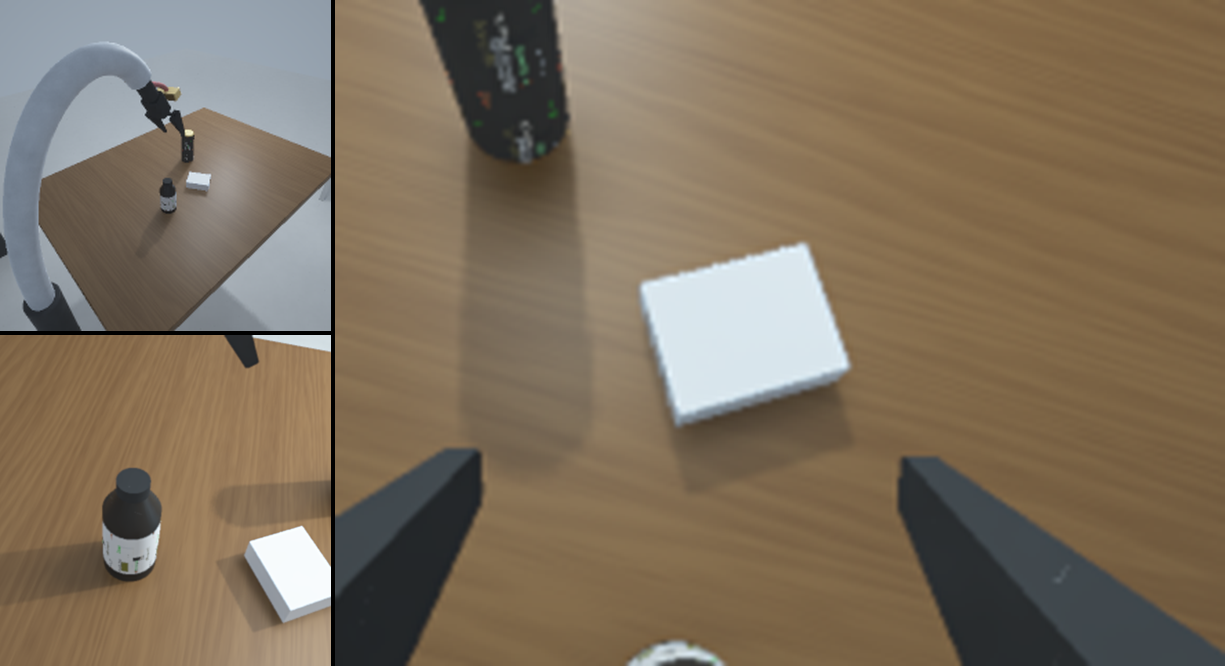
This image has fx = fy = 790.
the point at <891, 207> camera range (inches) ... 16.9
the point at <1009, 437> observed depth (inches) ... 15.9
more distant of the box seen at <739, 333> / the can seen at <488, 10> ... box
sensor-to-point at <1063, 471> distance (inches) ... 15.9
